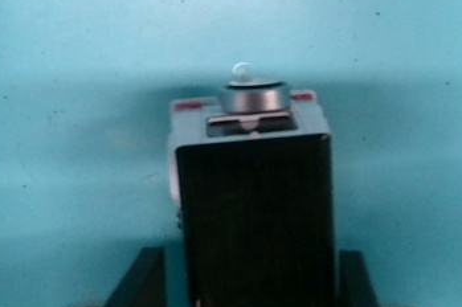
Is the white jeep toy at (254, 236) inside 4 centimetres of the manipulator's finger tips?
Yep.
